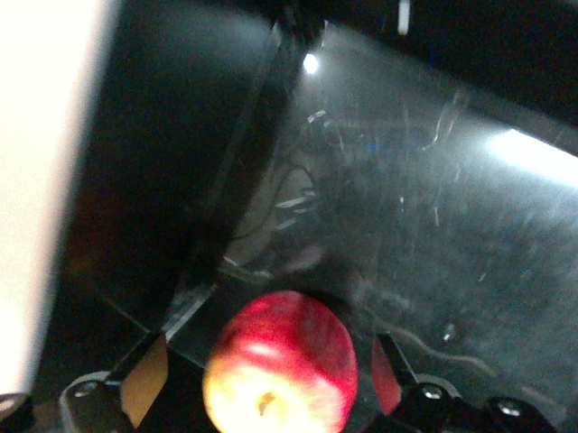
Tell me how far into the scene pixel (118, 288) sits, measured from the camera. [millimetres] 164
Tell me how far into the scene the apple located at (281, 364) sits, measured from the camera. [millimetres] 142
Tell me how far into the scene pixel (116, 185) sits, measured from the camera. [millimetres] 126
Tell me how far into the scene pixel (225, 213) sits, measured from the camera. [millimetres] 202
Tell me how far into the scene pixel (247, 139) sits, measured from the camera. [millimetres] 187
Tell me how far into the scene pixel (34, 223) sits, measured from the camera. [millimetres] 245
